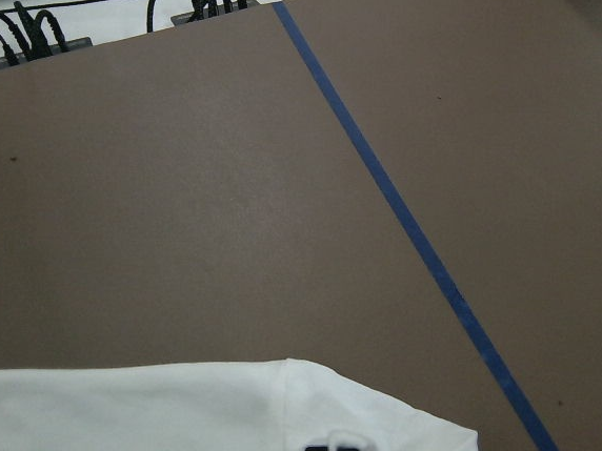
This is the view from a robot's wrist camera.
### camera to the point at (261, 47) longer than camera to the point at (202, 391)? (yes/no)
yes

### How distant is the point at (261, 47) from the point at (202, 391)?
251 mm

### What's the distance to the point at (78, 438) from the camera position?
236 mm

### How far apart, point to point, are the point at (288, 412) and the point at (547, 418)?
139 mm

### Distance from the point at (534, 444) to the point at (78, 438)?
231 mm

### Range to the point at (89, 426)?
239 mm

### Estimate depth: the point at (547, 418).
265 mm

### Let me know the depth of the point at (288, 412).
251 mm

